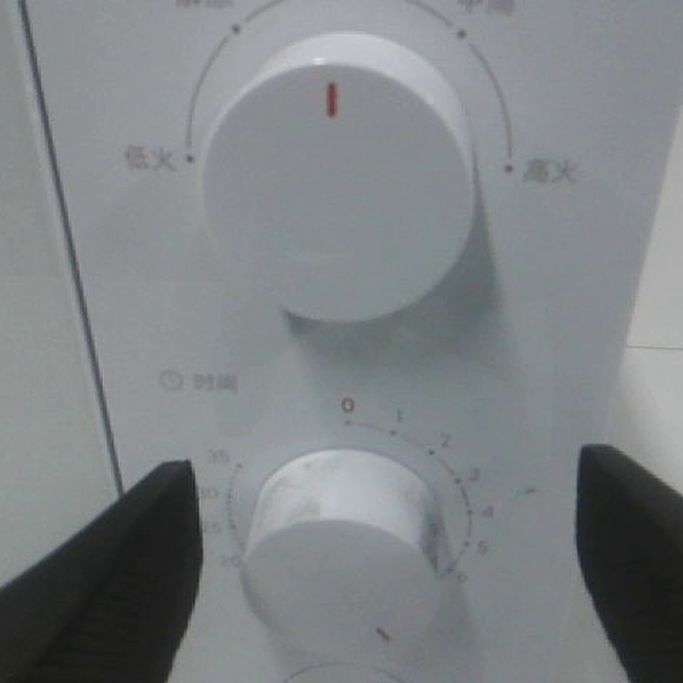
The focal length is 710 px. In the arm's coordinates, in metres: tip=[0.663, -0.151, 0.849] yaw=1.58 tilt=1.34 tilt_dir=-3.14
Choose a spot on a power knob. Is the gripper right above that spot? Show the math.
Power knob: pixel (337, 177)
Going straight down, the gripper lands at: (378, 499)
Gap right in the picture ≈ -0.007 m
Gap up in the picture ≈ 0.004 m
Picture right, in the arm's axes = (cos(yaw), sin(yaw)) = (cos(1.58), sin(1.58)) = (-0.009, 1.000)
Picture up, in the arm's axes = (-sin(yaw), cos(yaw)) = (-1.000, -0.009)
Move = gap right * picture right + gap up * picture up = -0.007 * (-0.009, 1.000) + 0.004 * (-1.000, -0.009) = (-0.004, -0.007) m
Target = tip + move = (0.663, -0.151) + (-0.004, -0.007) = (0.659, -0.158) m
Distance to move = sqrt((-0.004)^2 + (-0.007)^2) = 0.008 m
Lined up (within 0.02 m)? 0.008 < 0.02, so yes
